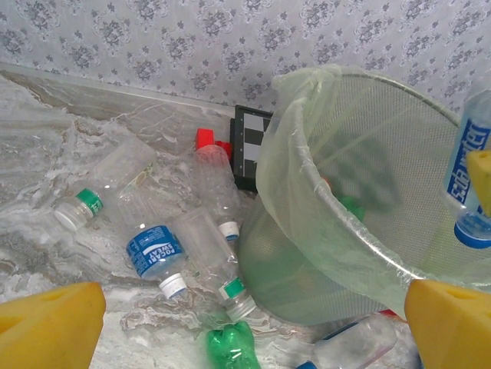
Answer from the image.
Which edge of the image, left or right, is the gripper closer to than the blue-labelled bottle at (478, 134) is?
left
Suppose the blue-labelled bottle at (478, 134) moved straight down the image without any sideways drift. Would it end up in the right half of the frame?
yes
With scissors working up from the picture's bottom, which of the blue-labelled bottle at (478, 134) or the green bottle at (231, 344) do they reach first?
the green bottle
